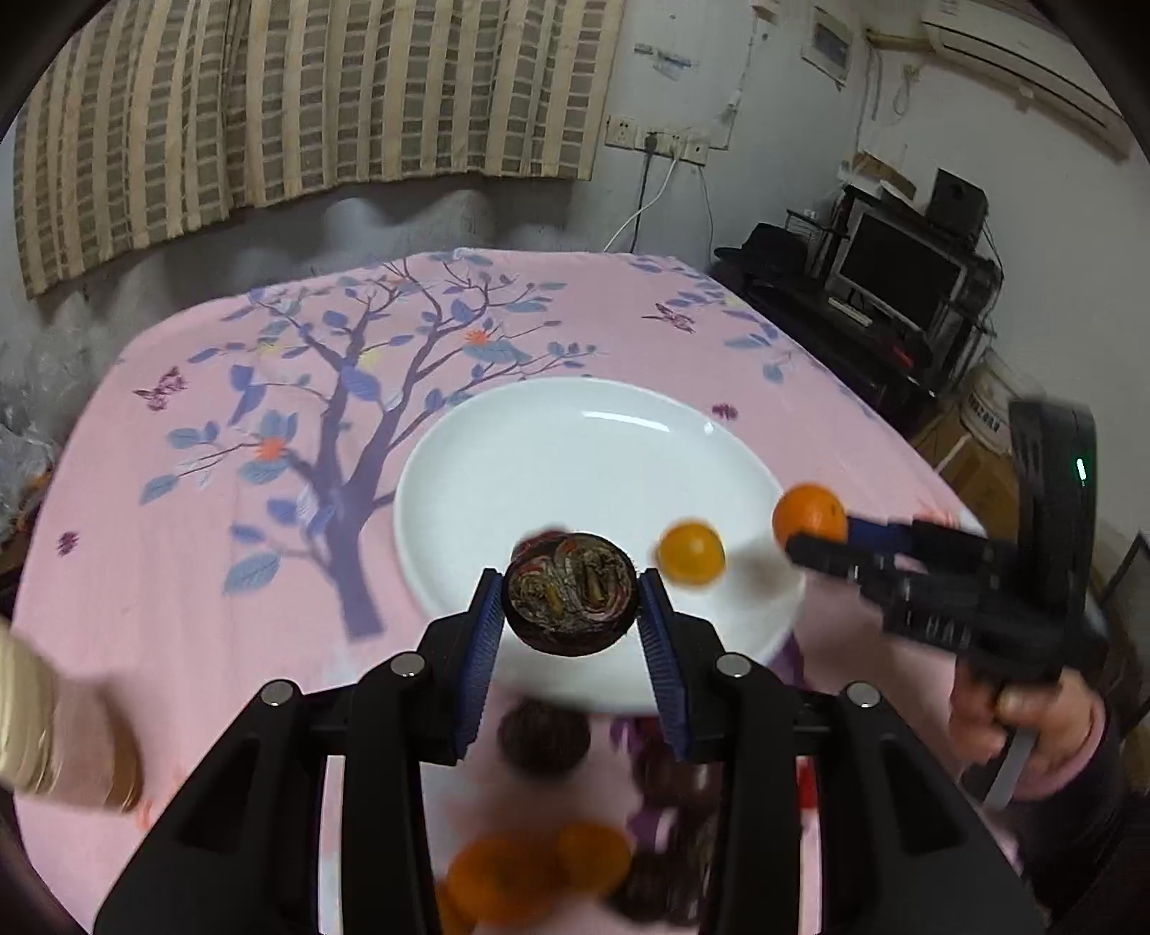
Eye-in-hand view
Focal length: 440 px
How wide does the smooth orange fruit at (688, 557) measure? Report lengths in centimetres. 4.0 centimeters
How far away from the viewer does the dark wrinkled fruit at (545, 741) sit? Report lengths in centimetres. 17.4 centimeters
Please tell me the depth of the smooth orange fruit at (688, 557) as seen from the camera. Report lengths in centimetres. 24.6 centimeters
